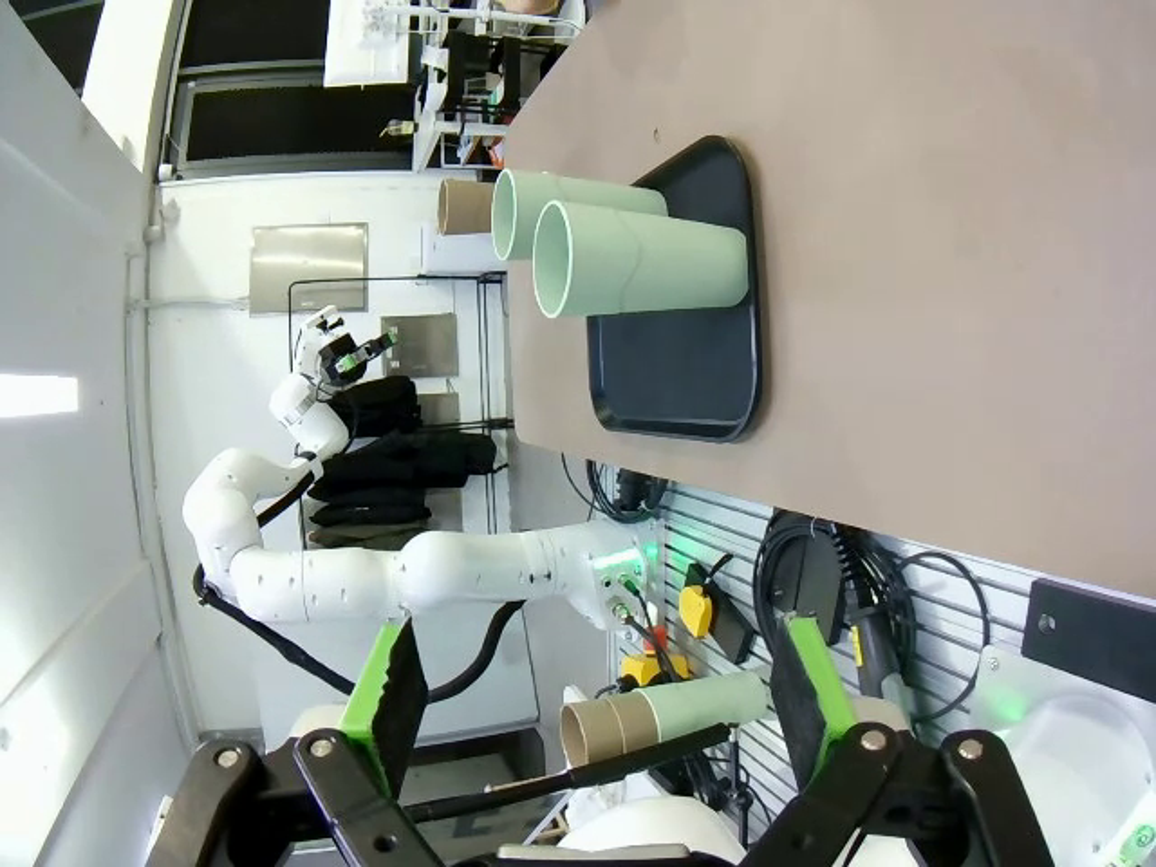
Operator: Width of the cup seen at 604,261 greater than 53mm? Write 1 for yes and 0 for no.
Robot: 1
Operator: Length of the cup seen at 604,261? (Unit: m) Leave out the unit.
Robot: 0.168
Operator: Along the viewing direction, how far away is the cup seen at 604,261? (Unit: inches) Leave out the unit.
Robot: 17.3
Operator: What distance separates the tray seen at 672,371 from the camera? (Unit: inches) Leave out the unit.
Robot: 25.0
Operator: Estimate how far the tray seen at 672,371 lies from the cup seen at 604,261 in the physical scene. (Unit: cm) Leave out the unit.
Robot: 21.5
